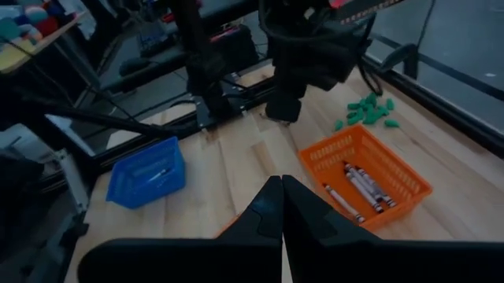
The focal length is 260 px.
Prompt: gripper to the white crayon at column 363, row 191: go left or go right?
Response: It's right for the white crayon at column 363, row 191.

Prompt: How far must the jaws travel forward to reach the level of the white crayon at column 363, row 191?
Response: It's 235mm.

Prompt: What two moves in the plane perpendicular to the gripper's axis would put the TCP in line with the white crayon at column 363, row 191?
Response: Move 151mm to the right and 145mm down.

